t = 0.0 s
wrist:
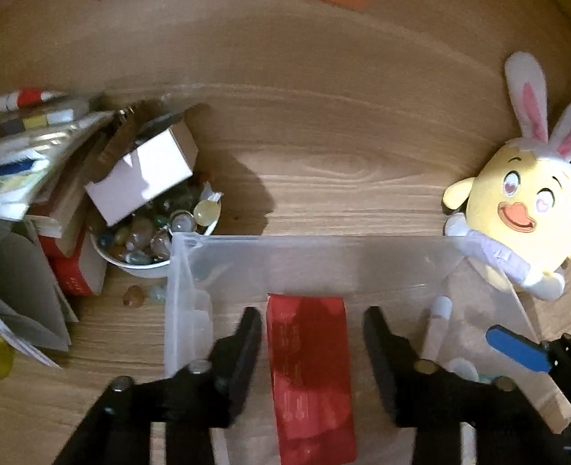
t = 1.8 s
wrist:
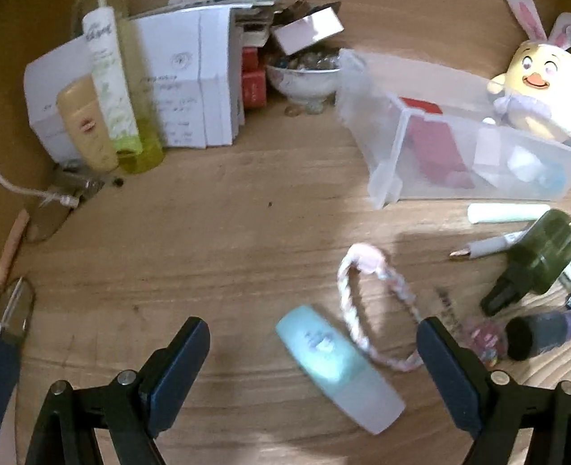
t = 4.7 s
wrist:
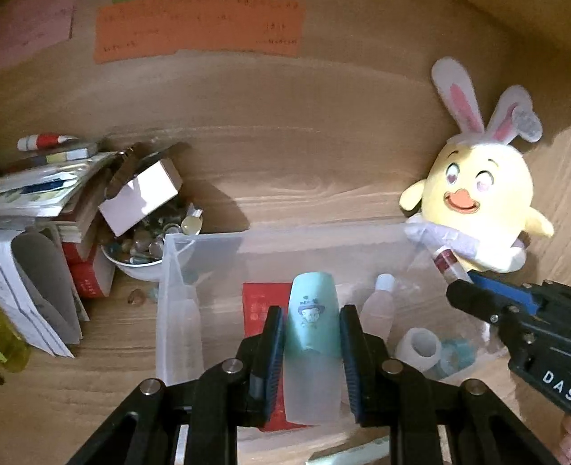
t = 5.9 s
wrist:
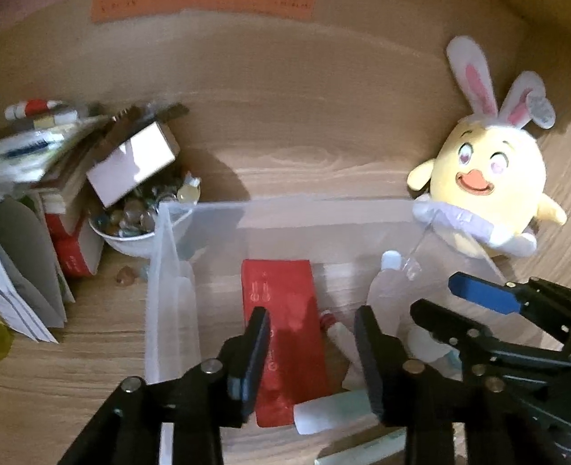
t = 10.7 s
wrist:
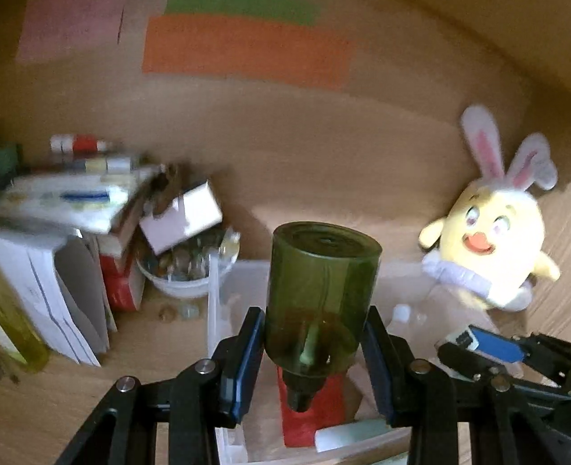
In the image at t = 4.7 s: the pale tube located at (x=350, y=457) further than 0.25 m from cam Nope.
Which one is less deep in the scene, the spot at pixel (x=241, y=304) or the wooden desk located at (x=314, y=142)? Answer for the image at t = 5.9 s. spot at pixel (x=241, y=304)
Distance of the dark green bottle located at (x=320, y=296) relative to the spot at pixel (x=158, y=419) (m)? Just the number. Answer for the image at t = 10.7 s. 0.068
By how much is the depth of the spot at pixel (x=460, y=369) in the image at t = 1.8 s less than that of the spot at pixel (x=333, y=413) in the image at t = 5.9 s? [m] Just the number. 0.079
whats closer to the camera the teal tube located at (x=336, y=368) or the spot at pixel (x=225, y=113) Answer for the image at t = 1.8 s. teal tube located at (x=336, y=368)
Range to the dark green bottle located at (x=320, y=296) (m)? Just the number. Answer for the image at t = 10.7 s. 0.086
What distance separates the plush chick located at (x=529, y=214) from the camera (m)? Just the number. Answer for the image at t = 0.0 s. 0.196
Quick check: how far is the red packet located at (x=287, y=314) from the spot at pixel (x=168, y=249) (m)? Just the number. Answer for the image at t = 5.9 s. 0.095
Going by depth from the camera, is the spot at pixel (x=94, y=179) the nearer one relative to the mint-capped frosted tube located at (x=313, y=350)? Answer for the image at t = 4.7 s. Nope.
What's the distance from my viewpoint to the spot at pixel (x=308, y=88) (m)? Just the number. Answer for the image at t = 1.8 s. 0.272
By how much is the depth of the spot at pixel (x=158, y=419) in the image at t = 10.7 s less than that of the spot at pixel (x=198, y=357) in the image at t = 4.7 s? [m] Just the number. 0.139
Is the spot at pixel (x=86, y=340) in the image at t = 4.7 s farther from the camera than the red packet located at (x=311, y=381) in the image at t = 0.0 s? Yep.
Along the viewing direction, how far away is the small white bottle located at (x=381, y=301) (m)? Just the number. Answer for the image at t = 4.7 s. 0.250
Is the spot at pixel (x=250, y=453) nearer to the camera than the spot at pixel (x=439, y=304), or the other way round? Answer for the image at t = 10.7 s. spot at pixel (x=250, y=453)
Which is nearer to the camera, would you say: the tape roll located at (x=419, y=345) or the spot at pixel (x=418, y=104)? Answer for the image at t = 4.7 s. tape roll located at (x=419, y=345)
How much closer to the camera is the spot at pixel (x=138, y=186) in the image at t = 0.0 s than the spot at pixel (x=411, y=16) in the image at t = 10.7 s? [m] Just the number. 0.053
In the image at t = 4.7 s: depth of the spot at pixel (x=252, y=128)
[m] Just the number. 0.278
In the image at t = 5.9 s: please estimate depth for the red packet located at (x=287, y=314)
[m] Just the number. 0.192
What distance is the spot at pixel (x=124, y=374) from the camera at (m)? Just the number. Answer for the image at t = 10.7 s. 0.191
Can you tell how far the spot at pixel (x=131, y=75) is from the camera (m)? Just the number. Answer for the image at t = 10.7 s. 0.208
